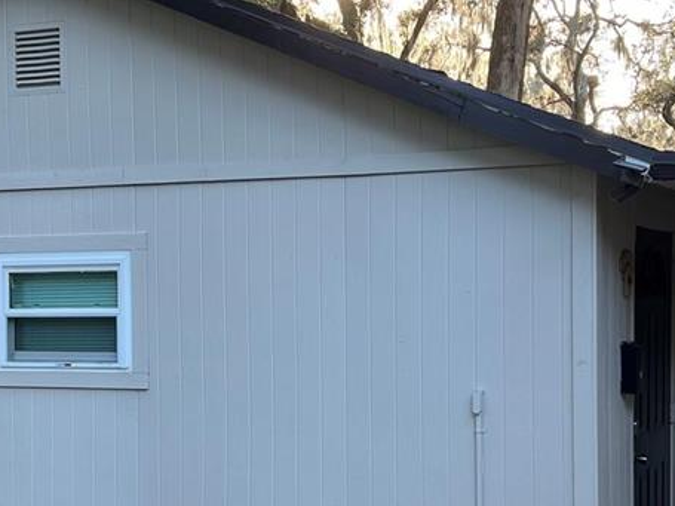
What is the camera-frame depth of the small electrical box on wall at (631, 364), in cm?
535.9
